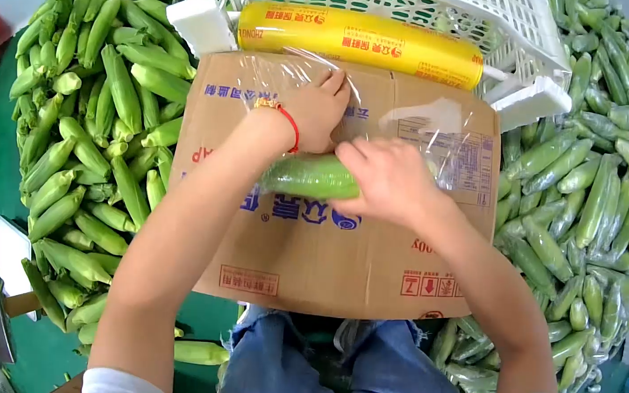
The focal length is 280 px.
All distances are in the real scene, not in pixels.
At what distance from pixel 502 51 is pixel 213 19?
0.49 m

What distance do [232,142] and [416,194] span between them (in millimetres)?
189

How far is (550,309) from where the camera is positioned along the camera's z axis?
0.48 metres

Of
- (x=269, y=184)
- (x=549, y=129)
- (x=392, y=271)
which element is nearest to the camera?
(x=269, y=184)

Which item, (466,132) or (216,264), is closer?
(216,264)

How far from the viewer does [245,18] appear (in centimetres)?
36.5

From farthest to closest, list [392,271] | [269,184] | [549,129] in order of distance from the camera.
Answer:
1. [549,129]
2. [392,271]
3. [269,184]

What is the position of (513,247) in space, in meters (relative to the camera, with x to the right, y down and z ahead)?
(0.465, 0.126, 0.514)

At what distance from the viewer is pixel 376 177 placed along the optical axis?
280mm

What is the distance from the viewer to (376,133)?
0.37 meters

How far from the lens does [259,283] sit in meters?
0.33

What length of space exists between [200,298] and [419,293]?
52.3 cm

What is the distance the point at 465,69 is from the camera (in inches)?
14.73

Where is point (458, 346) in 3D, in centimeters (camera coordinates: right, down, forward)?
(37.1, 40.0, 57.1)

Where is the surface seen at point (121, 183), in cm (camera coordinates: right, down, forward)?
(-44.8, -2.5, 52.2)

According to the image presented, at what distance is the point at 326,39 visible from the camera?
37.6 cm

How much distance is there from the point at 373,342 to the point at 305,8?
54.4cm

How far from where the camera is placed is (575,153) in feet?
1.48

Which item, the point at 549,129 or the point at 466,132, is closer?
the point at 466,132

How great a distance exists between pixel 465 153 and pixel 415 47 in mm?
185

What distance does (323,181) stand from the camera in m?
0.30

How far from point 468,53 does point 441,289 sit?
38.4 centimetres
